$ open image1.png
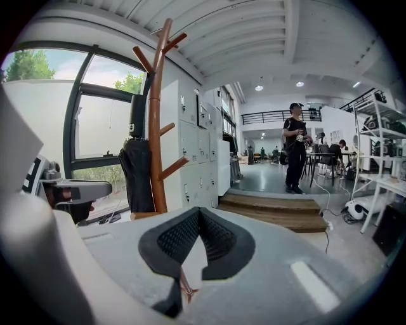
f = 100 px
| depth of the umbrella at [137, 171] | 0.18 m |
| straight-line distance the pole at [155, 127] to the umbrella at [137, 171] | 0.11 m |
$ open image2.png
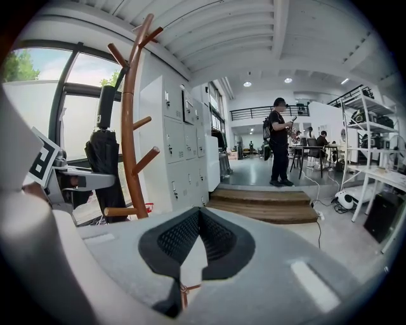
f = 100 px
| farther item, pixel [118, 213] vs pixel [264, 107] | pixel [264, 107] |
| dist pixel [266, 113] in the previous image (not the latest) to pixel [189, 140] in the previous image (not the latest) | 6.19 m |
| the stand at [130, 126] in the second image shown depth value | 0.19 m |
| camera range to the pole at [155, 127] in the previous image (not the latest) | 0.21 m |
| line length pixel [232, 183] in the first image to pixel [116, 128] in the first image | 2.35 m |
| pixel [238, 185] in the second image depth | 1.87 m |
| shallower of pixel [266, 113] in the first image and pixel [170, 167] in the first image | pixel [170, 167] in the first image |
